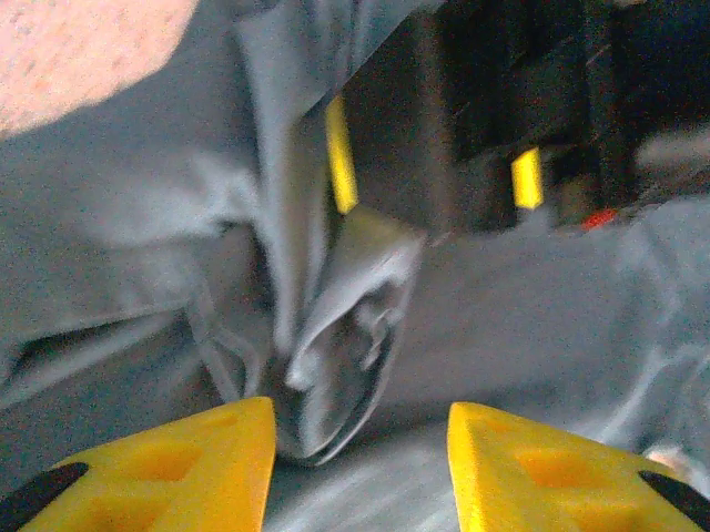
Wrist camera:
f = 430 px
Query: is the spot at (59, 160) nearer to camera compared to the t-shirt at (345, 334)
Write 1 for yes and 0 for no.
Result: 1
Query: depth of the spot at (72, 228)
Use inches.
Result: The camera is 5.2 in from the spot at (72, 228).
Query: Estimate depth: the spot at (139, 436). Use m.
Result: The depth is 0.073 m.
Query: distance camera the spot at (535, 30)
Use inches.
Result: Somewhere near 3.7 in.
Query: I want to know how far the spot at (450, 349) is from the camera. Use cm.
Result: It's 20.0 cm away.
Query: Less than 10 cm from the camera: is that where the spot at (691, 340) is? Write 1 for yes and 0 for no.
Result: 0
